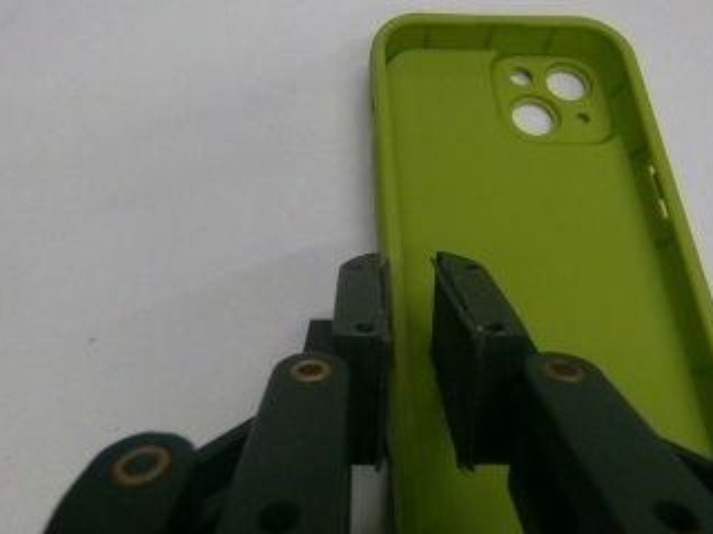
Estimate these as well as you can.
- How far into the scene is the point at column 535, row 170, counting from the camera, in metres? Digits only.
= 0.127
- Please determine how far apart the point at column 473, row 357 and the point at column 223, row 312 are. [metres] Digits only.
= 0.067
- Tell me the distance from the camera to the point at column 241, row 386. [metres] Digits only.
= 0.111
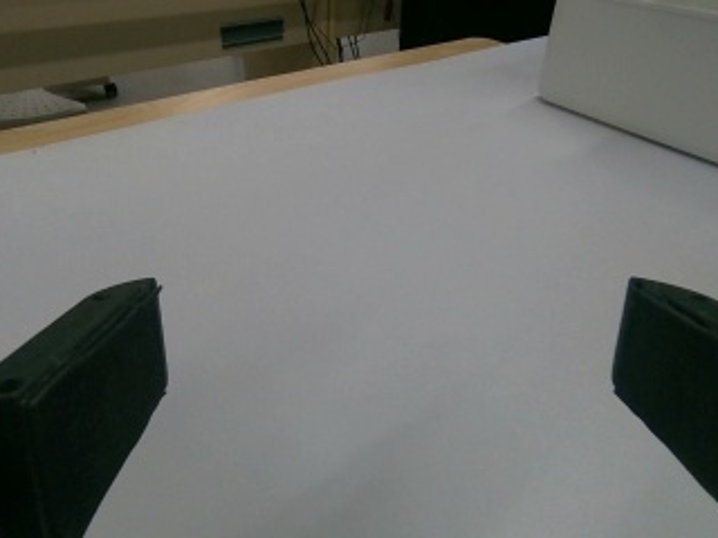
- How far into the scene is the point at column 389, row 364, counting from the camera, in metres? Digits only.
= 0.203
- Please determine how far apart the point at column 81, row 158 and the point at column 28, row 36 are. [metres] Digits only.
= 1.095
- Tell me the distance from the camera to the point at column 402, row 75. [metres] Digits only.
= 0.491
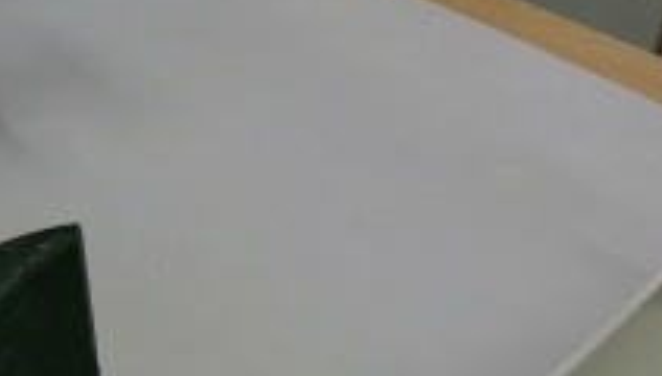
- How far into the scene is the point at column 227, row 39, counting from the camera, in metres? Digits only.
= 0.503
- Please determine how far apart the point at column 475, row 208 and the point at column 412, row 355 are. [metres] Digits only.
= 0.101
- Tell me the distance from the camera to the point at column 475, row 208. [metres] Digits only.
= 0.350
